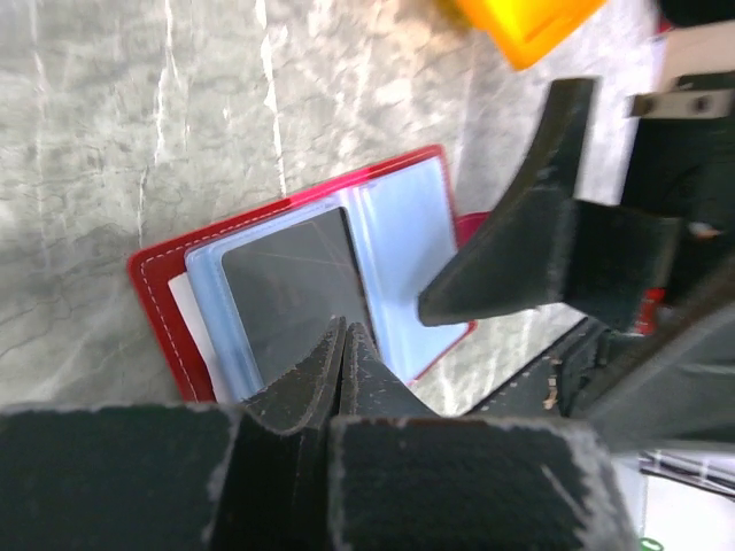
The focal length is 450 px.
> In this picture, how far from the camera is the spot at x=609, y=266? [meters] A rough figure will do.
0.19 meters
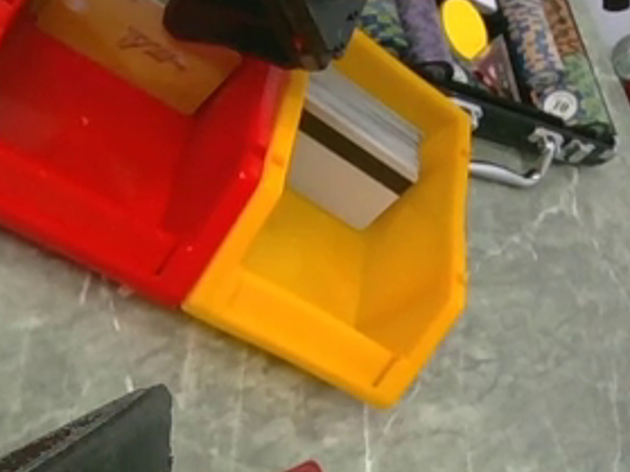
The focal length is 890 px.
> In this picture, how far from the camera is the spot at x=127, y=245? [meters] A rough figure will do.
0.39 meters
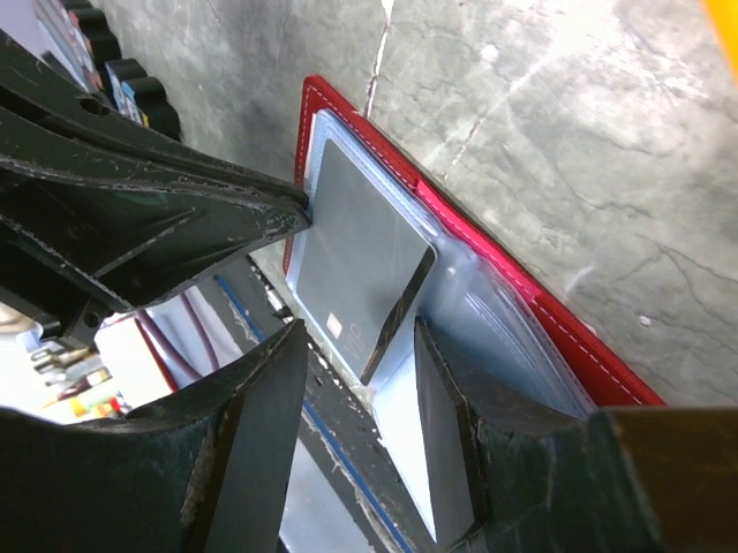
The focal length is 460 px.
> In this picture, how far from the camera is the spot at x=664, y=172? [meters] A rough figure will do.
0.08 meters
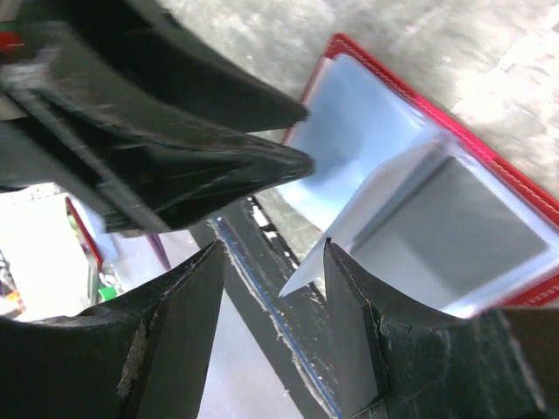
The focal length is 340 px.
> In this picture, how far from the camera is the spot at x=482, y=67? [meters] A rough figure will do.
0.14 meters
